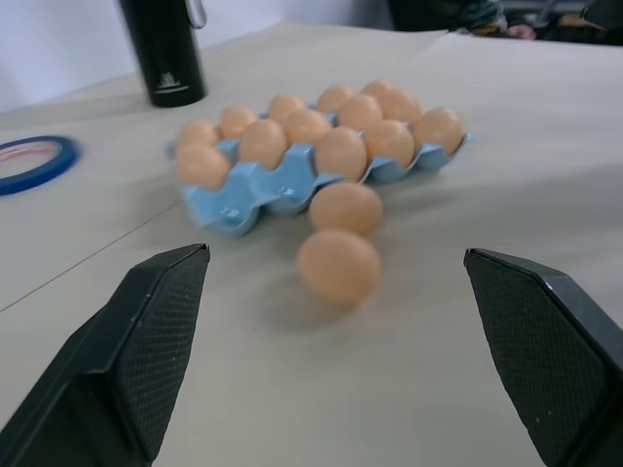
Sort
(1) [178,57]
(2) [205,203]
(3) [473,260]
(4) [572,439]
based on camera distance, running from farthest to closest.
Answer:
1. (1) [178,57]
2. (2) [205,203]
3. (3) [473,260]
4. (4) [572,439]

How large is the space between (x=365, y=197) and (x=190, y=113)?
32.6cm

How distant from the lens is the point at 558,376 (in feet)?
0.218

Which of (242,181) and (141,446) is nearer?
(141,446)

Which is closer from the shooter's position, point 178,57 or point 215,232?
point 215,232

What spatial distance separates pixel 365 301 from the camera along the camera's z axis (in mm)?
220

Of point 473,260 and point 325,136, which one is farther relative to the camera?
point 325,136

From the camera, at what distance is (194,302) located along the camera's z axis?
9.2cm

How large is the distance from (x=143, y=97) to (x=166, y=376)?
0.551m

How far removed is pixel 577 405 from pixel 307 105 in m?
0.326

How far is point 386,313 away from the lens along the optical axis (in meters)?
0.212

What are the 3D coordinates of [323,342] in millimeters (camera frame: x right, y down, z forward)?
(7, 57, 199)

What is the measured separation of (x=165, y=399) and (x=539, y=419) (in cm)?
7.1

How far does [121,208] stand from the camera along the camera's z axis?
31.6 cm

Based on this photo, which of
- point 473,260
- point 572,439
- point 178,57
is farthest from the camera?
point 178,57

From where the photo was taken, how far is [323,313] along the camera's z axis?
8.46 inches

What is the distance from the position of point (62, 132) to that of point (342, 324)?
0.435 m

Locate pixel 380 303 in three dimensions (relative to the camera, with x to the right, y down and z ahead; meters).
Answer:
(0.039, 0.039, 0.218)

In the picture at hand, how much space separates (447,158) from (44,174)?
0.362 m

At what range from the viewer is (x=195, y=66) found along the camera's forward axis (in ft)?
1.590

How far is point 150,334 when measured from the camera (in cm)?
6.6

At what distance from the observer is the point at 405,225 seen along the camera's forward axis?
27.6cm

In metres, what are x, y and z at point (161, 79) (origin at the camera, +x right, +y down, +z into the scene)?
(-0.184, -0.191, 0.471)
